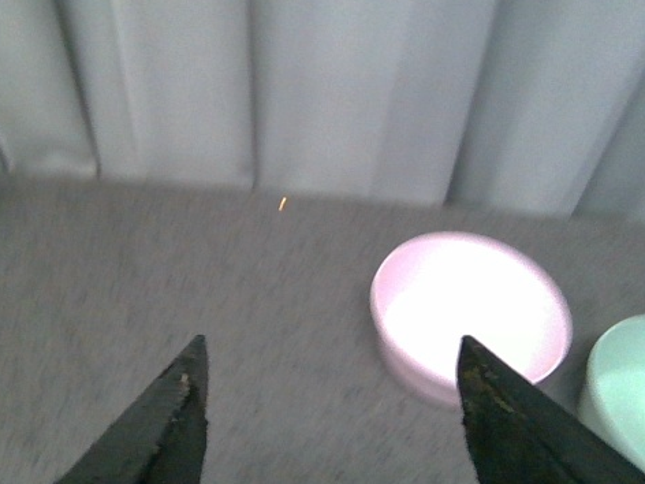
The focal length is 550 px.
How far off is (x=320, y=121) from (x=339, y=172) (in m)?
0.053

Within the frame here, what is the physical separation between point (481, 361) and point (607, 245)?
416mm

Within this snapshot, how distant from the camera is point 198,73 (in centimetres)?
39.4

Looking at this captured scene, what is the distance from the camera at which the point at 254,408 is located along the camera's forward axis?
33.7cm

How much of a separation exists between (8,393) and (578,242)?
0.436m

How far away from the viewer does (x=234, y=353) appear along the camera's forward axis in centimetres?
36.3

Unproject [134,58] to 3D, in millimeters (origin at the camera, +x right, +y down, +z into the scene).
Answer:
(-136, -133, 380)

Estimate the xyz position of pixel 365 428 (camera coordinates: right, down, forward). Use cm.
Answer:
(2.5, 11.2, 33.3)

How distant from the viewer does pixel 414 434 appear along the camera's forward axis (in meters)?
0.332

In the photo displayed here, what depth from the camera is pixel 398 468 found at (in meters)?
0.317

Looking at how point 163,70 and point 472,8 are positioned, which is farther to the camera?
point 163,70

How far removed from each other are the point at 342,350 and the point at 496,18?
0.844 ft

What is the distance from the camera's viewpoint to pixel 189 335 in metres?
0.370

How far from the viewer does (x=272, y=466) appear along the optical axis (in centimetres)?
31.2

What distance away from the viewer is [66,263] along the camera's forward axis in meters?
0.408

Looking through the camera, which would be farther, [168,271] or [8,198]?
[8,198]

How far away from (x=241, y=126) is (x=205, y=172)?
61 mm

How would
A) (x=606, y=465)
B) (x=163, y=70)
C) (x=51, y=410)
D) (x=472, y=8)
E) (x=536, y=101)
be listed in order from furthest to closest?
(x=536, y=101) → (x=163, y=70) → (x=472, y=8) → (x=51, y=410) → (x=606, y=465)

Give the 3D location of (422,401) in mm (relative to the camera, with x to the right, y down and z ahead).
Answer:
(62, 99, 347)

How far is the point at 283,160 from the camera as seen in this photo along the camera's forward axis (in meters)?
0.476

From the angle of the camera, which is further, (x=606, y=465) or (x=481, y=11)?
(x=481, y=11)

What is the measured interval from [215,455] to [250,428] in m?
0.026

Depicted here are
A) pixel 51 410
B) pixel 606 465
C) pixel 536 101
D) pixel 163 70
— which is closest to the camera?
pixel 606 465
